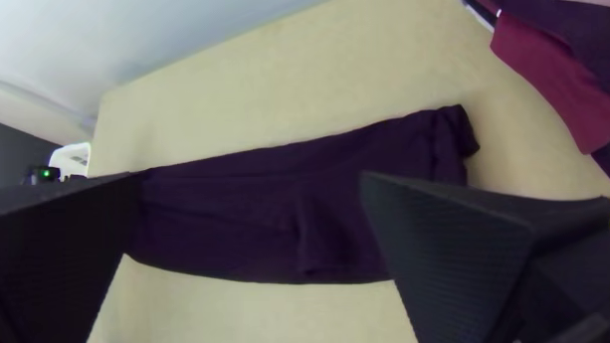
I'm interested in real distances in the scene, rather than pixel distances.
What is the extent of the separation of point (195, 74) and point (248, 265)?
365 mm

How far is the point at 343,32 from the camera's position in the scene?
0.426 metres

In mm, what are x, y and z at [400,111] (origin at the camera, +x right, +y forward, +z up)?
(107, 368, 63)

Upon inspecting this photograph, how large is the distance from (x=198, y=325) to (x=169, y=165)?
11.02 inches

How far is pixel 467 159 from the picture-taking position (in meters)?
0.320

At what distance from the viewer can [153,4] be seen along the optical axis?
0.526 m

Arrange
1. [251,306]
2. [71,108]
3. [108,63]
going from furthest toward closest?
[71,108] > [108,63] > [251,306]

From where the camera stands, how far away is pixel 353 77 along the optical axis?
408 millimetres

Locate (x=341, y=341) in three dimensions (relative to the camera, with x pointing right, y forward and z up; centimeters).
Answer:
(4.6, 35.2, -19.5)

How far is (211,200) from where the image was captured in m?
0.489

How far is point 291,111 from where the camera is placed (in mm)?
451

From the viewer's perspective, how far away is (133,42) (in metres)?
0.642

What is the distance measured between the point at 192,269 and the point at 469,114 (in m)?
0.426

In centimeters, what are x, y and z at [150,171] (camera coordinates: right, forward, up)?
(-28.4, 59.4, -0.9)

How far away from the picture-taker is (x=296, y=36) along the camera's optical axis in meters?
0.471

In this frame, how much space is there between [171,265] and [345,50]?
42.3cm

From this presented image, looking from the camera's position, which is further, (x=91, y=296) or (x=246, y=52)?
(x=246, y=52)

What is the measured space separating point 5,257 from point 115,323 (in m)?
0.703

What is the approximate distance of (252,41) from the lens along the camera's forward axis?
52.0 centimetres

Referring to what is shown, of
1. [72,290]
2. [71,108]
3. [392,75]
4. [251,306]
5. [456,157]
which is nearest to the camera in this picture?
[72,290]

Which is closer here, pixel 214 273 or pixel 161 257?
pixel 214 273

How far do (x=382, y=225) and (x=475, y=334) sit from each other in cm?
4.5

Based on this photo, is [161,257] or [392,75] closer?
[392,75]
